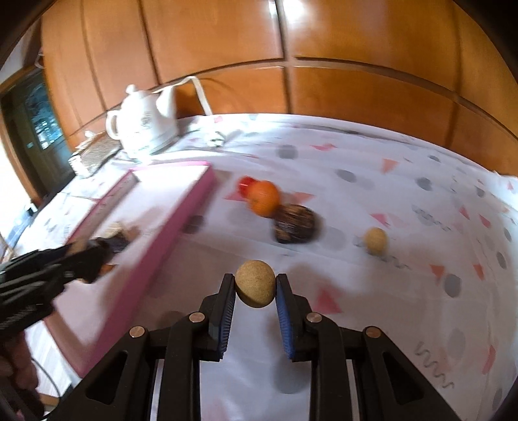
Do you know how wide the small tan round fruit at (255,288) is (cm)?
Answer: 2.3 cm
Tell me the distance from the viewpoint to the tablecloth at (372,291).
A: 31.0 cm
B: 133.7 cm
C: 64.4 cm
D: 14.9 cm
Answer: D
